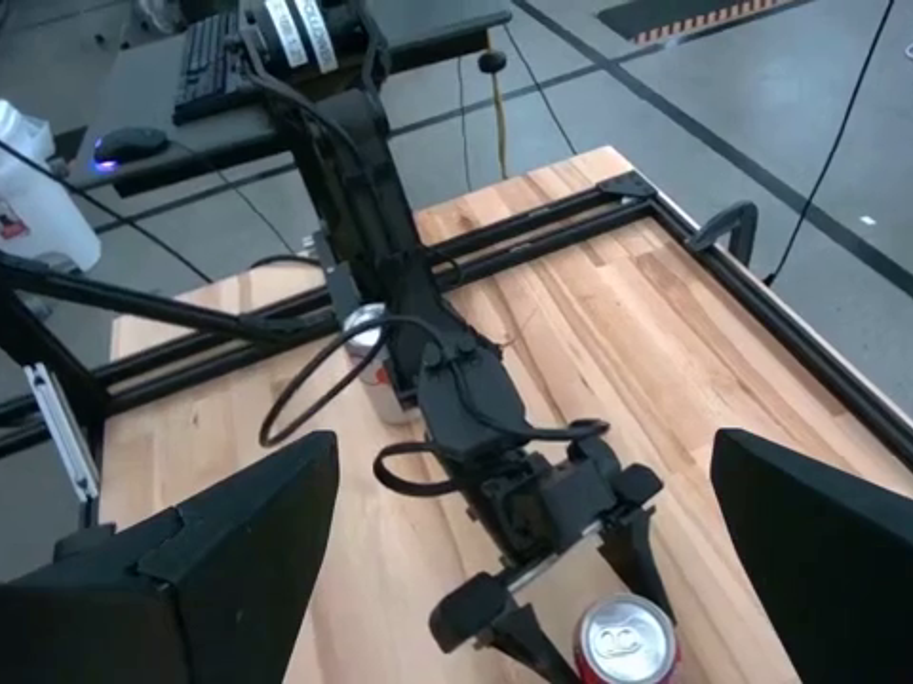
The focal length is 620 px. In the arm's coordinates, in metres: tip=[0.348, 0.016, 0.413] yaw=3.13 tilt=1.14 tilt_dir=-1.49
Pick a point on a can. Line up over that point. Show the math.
Can: at (624, 648)
Where the gripper would land: below the image
Gap right in the image ≈ 0.022 m
Gap up in the image ≈ 0.058 m
Image right, in the arm's axes = (cos(yaw), sin(yaw)) = (cos(3.13), sin(3.13)) = (-1.000, 0.012)
Image up, in the arm's axes = (-sin(yaw), cos(yaw)) = (-0.012, -1.000)
Move = gap right × image right + gap up × image up = 0.022 × (-1.000, 0.012) + 0.058 × (-0.012, -1.000) = (-0.023, -0.058) m
New position = tip + move = (0.348, 0.016) + (-0.023, -0.058) = (0.325, -0.042) m
Distance to move = √((-0.023)² + (-0.058)²) = 0.062 m
Lined up before the move (within 0.02 m)? 0.062 ≥ 0.02, so no
